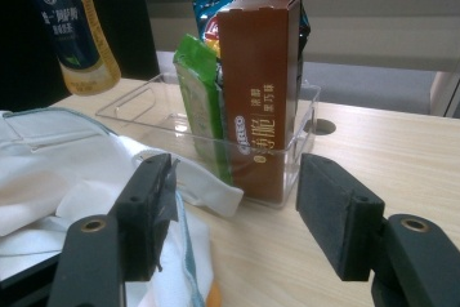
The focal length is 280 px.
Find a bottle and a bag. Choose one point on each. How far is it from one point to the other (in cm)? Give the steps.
Bottle: at (89, 67), depth ~ 29.0 cm
Bag: at (36, 168), depth ~ 30.1 cm
Difference in the image plane ~ 12.2 cm
Depth difference = 30.1 - 29.0 = 1.1 cm
Distance = sqrt(difference in the image plane**2 + depth difference**2) = sqrt(12.2**2 + 1.1**2) = 12.2 cm
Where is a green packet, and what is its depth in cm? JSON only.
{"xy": [195, 63], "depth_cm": 27.7}
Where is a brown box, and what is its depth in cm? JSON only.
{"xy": [258, 22], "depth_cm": 20.1}
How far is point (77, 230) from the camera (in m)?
0.066
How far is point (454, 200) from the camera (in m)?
0.286
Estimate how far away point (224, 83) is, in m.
0.241
